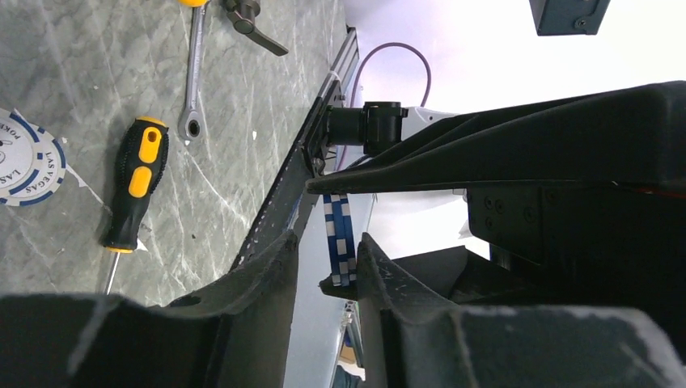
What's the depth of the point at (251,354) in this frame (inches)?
about 2.6 inches
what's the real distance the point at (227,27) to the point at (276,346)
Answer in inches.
about 12.2 inches
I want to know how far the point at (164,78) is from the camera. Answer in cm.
about 24.8 centimeters
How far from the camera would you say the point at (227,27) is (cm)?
about 31.6 centimeters
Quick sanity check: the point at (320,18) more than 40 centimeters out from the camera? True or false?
true
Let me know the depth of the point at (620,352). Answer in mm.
about 31 millimeters
